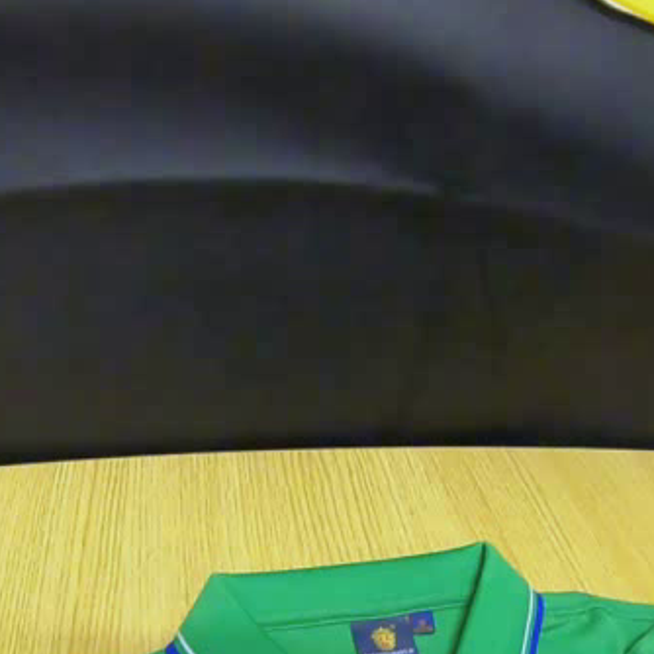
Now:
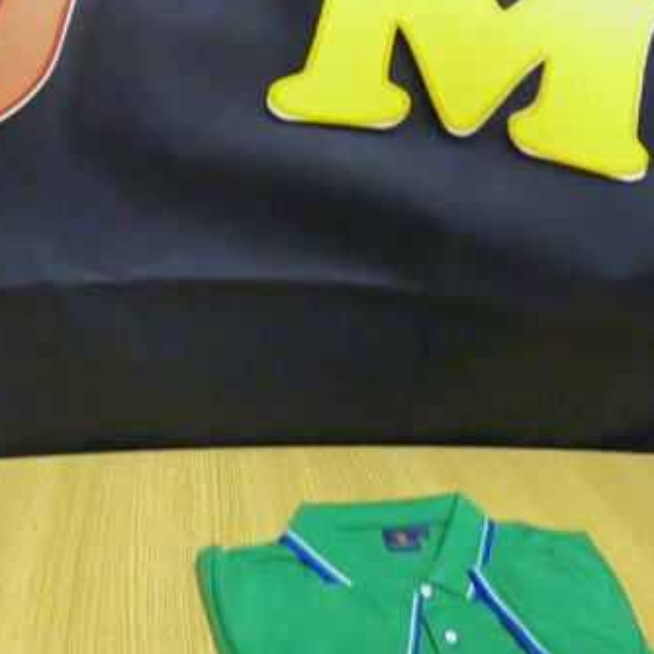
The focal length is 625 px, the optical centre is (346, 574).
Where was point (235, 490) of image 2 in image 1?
[112, 539]
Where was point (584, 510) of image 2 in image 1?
out of view
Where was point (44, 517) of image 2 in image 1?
out of view
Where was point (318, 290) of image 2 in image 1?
[244, 195]
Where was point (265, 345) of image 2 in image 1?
[156, 292]
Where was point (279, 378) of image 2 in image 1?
[185, 346]
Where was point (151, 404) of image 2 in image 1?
out of view
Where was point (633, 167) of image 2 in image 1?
out of view
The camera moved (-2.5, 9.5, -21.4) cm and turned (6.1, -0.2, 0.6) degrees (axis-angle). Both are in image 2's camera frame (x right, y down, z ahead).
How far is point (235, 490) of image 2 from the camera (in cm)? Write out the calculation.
In image 1: (112, 539)
Lens distortion: too large to triangulate
Depth ~ 50.5 cm
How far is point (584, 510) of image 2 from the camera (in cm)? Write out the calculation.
In image 1: out of view, so can't triangulate
Depth ~ 55.6 cm
